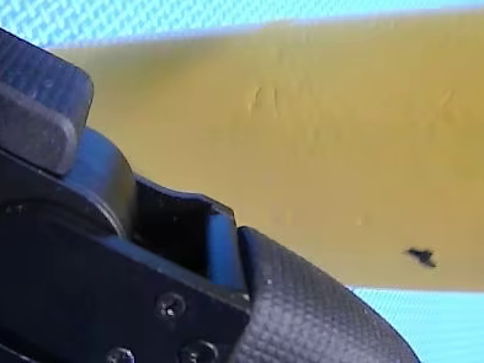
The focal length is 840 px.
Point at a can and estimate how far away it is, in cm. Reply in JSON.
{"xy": [374, 142], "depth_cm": 14.9}
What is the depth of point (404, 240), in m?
0.151
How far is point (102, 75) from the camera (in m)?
0.180
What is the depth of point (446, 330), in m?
0.503
